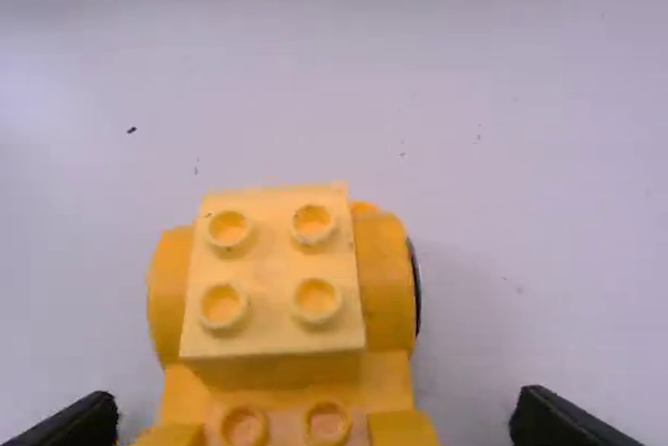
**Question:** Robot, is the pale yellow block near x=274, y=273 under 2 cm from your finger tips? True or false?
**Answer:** False

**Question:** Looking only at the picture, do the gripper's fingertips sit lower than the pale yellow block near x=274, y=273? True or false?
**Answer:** True

